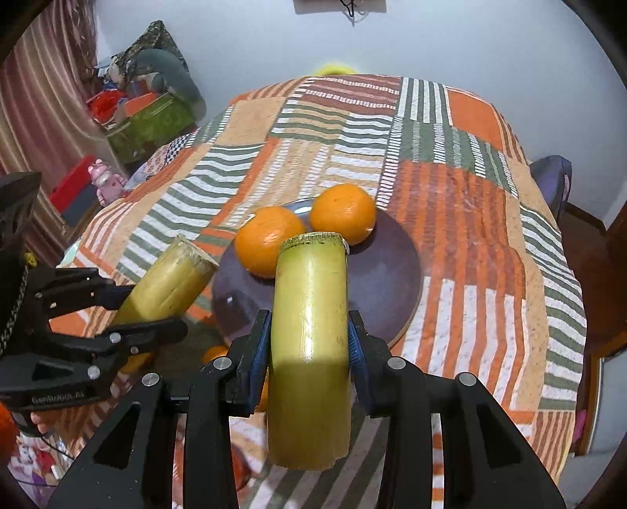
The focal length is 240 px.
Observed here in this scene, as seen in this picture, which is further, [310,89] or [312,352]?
[310,89]

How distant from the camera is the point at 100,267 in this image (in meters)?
0.272

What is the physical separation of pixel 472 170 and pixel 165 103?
156.3cm

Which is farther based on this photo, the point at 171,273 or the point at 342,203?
the point at 342,203

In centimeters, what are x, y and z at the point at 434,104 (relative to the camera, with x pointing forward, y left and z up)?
(35.1, -24.9, 30.2)

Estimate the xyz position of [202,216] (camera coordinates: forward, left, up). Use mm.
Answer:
(314, 147, 61)

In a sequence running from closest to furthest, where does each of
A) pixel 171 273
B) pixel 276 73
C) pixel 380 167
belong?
pixel 171 273 → pixel 380 167 → pixel 276 73

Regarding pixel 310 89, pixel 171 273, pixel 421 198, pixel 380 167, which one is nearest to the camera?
pixel 171 273

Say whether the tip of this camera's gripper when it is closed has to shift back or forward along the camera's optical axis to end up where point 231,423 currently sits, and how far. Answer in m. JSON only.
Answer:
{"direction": "forward", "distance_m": 0.027}

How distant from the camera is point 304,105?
371mm

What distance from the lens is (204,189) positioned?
353mm

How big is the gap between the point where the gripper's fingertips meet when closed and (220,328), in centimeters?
9.9

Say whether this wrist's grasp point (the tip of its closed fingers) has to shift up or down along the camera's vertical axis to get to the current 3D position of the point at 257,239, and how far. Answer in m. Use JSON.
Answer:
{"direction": "up", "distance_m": 0.054}

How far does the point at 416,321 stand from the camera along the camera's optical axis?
17.9 cm

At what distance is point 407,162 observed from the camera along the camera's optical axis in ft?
0.961

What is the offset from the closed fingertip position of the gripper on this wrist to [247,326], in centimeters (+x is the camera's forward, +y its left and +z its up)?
(7.0, 5.2, -2.0)

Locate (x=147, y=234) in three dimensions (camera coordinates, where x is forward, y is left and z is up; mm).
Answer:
(299, 234, 38)

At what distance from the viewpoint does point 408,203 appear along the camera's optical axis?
10.50 inches

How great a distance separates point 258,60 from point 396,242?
1.301m

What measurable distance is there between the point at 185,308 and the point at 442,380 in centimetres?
14.1

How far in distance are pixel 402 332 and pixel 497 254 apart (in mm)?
140

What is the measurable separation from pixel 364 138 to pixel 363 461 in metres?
0.393

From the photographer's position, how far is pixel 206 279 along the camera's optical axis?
13.9 cm

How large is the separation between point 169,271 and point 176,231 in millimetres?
212

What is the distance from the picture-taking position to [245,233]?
208 mm

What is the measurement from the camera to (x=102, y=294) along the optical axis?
0.398 ft
